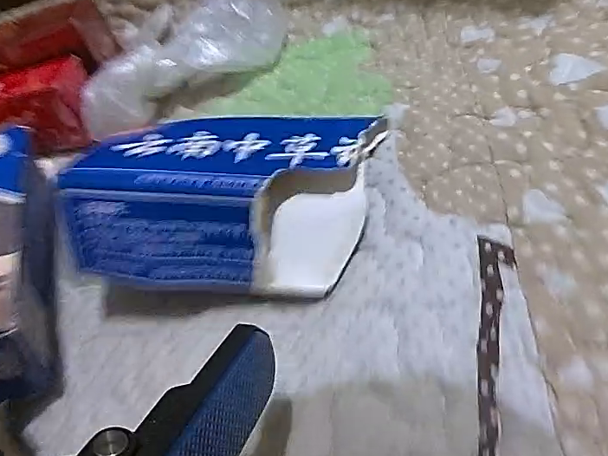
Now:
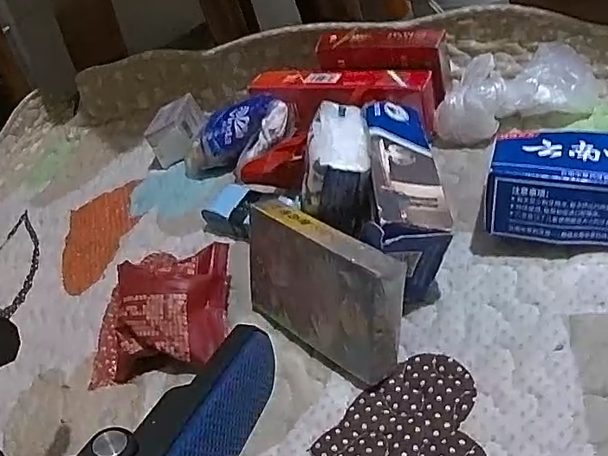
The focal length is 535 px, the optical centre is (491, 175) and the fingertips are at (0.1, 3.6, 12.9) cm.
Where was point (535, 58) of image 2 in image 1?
[208, 1]
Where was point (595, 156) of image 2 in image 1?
[207, 150]
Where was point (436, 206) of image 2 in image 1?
[2, 290]
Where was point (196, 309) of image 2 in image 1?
out of view
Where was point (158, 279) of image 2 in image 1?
out of view
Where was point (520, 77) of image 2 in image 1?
[179, 36]
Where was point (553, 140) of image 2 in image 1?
[162, 133]
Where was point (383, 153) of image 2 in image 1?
out of view
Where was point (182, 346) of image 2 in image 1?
out of view
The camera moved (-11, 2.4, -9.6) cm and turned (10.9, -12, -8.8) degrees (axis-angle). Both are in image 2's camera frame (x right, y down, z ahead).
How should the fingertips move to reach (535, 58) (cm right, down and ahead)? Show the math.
Same point in image 1: (208, 1)
Lens distortion: too large to triangulate
Depth by eye ≈ 36.5 cm
Right of the camera ≈ 3.1 cm
Down from the camera ≈ -8.1 cm
From the fingertips = (right, down, depth) - fingertips = (3.1, -8.1, 36.5) - (0.1, 3.6, 12.9) = (3.0, -11.7, 23.6) cm
If I closed now, would that point be between the fingertips? no
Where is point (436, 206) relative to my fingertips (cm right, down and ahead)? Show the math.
Same point in image 1: (2, 290)
Lens distortion: too large to triangulate
Depth by eye ≈ 23.3 cm
Right of the camera = (x - centre x) × depth / focal length = (436 - 491) × 23.3 / 535 = -2.4 cm
Down from the camera = (y - centre y) × depth / focal length = (206 - 175) × 23.3 / 535 = 1.4 cm
From the fingertips = (right, down, depth) - fingertips = (-2.4, 1.4, 23.3) - (0.1, 3.6, 12.9) = (-2.5, -2.2, 10.4) cm
If I closed now, would that point be between the fingertips? no
